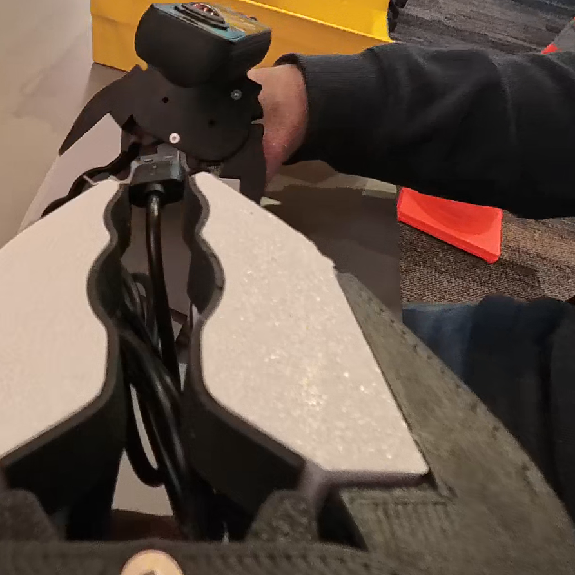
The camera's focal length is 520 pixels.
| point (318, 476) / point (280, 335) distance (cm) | 2 |
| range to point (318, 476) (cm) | 7 |
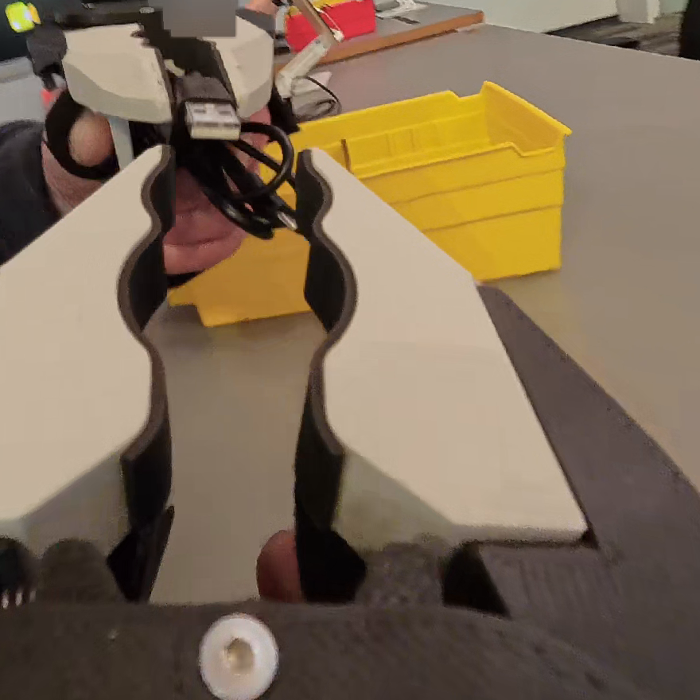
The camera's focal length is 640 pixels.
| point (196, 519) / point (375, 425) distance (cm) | 28 |
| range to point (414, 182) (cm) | 43 |
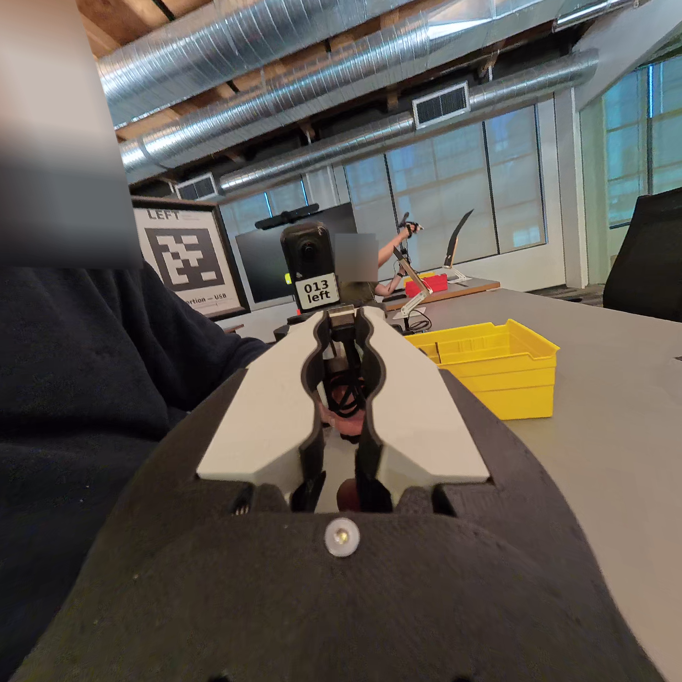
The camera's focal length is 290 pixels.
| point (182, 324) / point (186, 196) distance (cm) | 509 |
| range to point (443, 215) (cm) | 483 |
